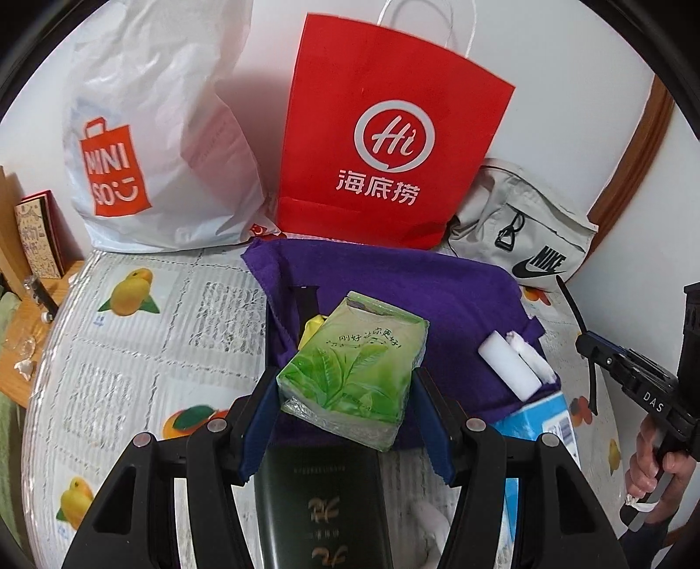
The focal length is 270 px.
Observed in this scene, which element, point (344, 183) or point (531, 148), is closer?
point (344, 183)

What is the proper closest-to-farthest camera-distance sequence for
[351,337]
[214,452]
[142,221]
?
[214,452]
[351,337]
[142,221]

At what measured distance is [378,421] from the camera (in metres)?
0.097

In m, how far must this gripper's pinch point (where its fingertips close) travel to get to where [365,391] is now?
0.027

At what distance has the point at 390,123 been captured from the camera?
224 mm

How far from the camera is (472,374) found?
270mm

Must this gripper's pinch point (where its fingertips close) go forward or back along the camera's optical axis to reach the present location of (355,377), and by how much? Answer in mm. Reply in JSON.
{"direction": "back", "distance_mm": 21}

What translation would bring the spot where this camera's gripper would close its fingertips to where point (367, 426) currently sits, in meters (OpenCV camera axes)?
(0.009, 0.014, -0.031)

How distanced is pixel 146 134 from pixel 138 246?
0.154 m

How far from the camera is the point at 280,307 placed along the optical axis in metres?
0.239

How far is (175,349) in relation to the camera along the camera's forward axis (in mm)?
211

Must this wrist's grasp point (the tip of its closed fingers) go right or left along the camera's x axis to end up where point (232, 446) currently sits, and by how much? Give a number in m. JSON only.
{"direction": "left", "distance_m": 0.034}

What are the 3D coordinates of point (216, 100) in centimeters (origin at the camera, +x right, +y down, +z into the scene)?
(-11.1, -17.4, 16.2)

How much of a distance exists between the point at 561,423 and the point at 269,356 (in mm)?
296

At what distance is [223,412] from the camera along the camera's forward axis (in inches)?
7.55

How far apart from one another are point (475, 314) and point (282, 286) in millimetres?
246

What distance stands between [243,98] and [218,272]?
0.242 meters

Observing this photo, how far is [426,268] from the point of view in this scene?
32.9 cm

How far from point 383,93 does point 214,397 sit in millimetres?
317

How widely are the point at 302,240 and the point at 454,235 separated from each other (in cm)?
25.5

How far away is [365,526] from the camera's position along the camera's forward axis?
0.388ft

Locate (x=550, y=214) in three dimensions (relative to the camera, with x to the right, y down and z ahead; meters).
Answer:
(0.323, -0.141, 0.315)

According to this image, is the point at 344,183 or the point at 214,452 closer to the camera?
the point at 214,452

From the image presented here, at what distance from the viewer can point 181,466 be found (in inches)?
2.37

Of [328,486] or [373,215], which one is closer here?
[328,486]

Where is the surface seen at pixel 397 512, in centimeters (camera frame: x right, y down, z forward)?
(4.4, 17.7, 17.5)

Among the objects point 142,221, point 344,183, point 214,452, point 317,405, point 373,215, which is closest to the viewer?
point 214,452
